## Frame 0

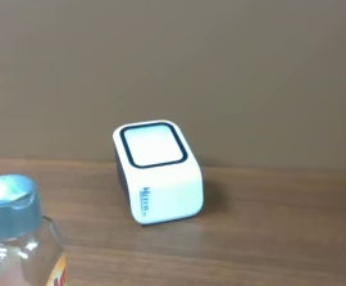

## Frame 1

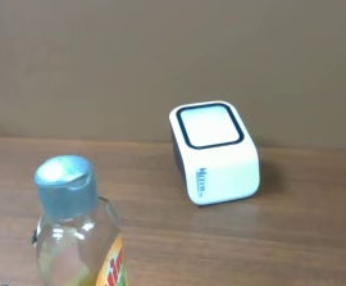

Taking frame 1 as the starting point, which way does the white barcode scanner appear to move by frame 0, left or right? left
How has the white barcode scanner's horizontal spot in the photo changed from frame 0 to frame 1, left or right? right
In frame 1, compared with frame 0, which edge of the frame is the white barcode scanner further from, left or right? left
